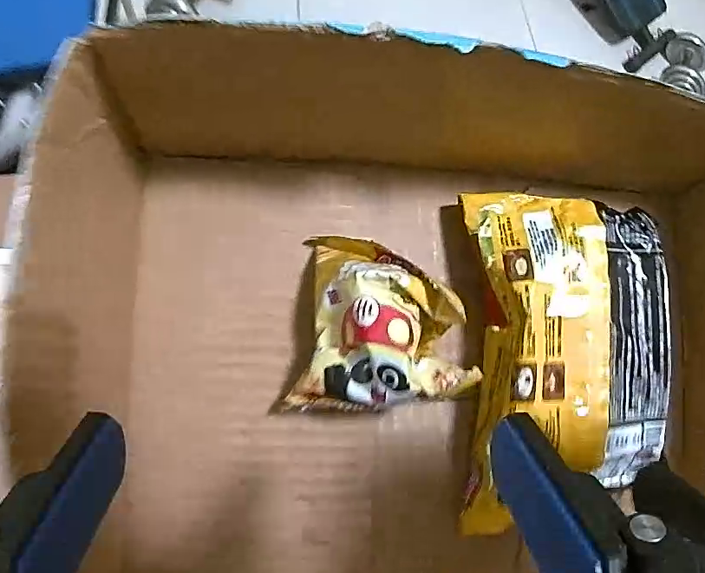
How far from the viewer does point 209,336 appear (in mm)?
239

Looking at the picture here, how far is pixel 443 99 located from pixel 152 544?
9.35 inches

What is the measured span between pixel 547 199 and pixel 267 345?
15.5 cm

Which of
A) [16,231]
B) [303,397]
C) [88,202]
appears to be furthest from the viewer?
[303,397]

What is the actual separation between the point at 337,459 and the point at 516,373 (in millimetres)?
92

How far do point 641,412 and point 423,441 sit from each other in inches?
4.42

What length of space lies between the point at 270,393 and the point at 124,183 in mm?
116

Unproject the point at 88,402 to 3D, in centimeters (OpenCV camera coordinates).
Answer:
(-9.8, 4.4, 17.9)

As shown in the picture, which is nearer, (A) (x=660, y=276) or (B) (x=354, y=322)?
(B) (x=354, y=322)

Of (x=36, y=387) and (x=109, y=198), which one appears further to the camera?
(x=109, y=198)

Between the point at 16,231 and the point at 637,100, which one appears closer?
the point at 16,231

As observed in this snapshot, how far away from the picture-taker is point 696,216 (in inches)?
10.81

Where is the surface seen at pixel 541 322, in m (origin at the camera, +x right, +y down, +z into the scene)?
(0.086, 0.016, 0.231)

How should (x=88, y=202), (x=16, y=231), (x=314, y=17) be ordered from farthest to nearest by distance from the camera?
(x=314, y=17) → (x=88, y=202) → (x=16, y=231)

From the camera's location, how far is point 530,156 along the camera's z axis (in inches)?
9.95

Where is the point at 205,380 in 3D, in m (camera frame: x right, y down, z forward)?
(-0.067, 0.044, 0.236)

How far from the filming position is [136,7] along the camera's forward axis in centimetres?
101.4

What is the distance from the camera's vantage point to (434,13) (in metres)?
1.140

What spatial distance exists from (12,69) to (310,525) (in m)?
0.576

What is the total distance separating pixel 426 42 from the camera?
16.0cm

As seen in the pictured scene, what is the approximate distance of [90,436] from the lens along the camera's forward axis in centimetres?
9.5

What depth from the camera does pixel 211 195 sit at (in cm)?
24.7

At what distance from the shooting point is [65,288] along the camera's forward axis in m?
0.160
